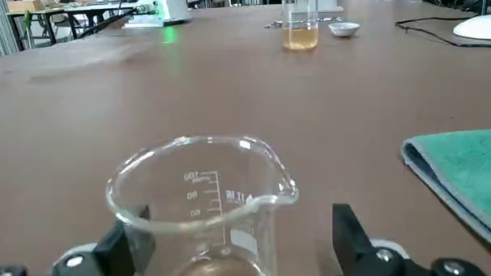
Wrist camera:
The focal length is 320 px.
Measured against the claw, the green cloth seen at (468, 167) lies right.
The along-axis distance from the fingertips to the green cloth works out to 4.9 centimeters.
